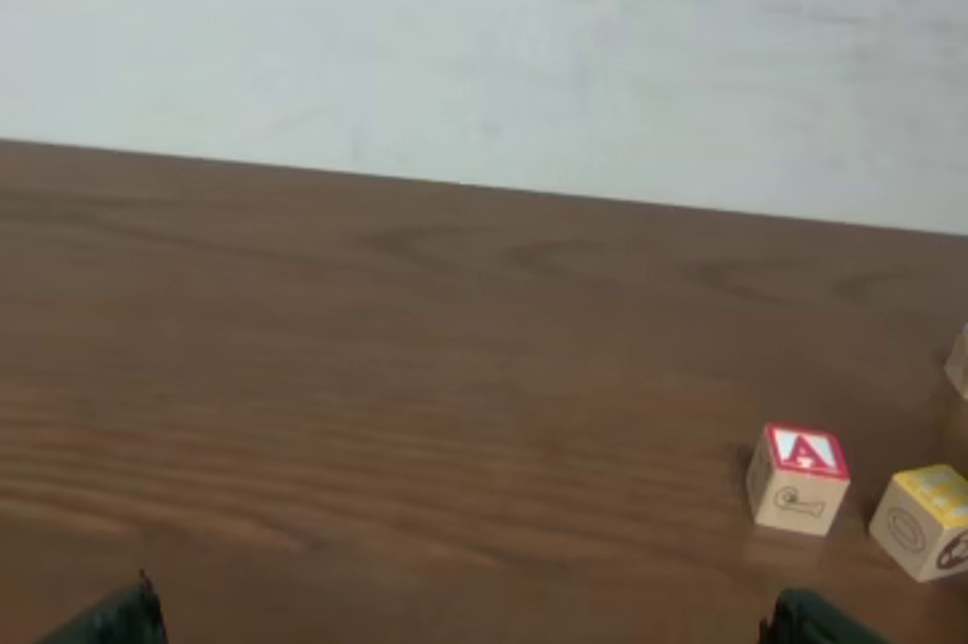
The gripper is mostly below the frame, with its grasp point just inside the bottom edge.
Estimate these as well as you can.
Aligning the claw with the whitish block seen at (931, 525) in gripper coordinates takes 6.9 inches to the right and 5.4 inches down.
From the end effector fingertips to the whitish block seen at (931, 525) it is 11.4 inches.
